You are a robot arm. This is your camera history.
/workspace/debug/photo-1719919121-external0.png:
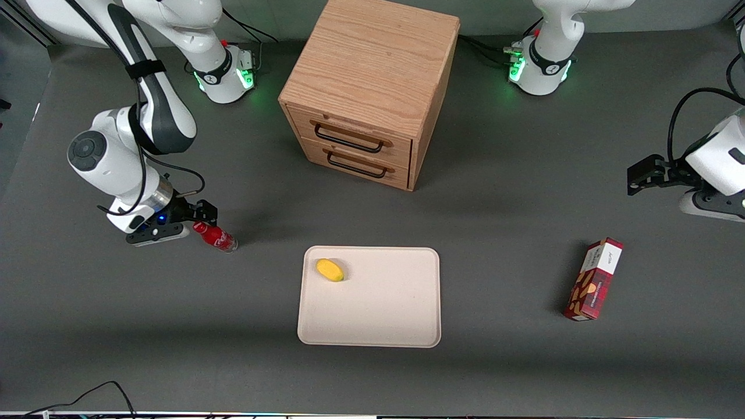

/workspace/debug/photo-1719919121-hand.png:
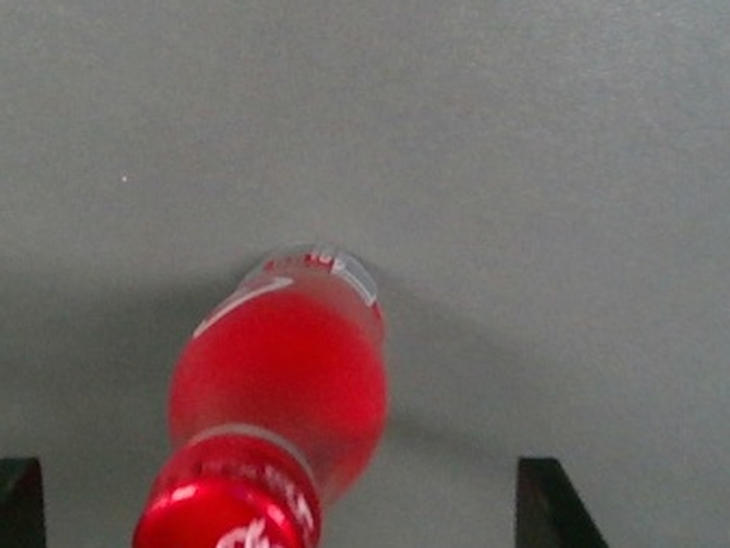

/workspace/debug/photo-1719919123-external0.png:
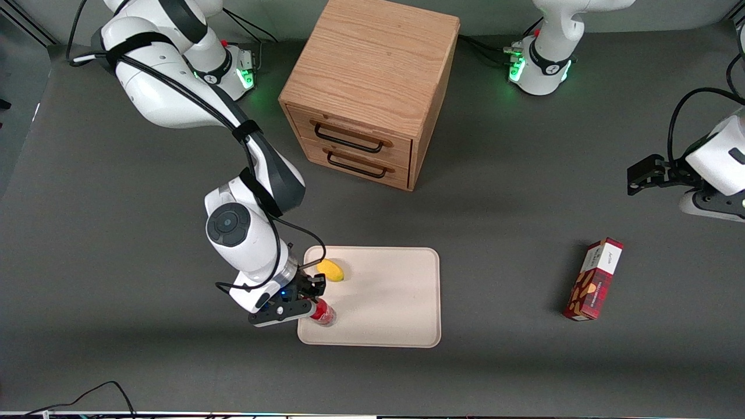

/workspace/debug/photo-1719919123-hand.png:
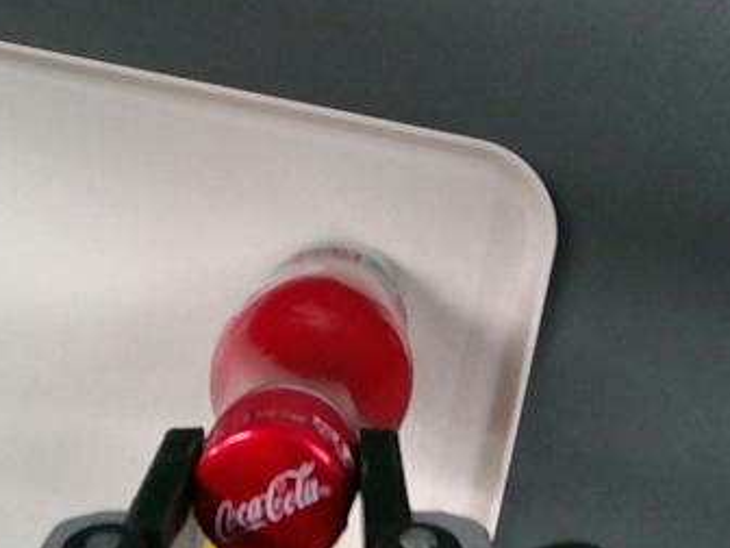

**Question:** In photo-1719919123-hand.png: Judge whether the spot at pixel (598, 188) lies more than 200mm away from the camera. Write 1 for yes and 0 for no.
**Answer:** 1

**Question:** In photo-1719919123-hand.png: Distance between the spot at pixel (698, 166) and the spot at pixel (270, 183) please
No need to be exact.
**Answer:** I'd say 164mm.

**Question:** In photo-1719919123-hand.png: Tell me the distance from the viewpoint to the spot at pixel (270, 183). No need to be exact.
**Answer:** About 328mm from the camera.

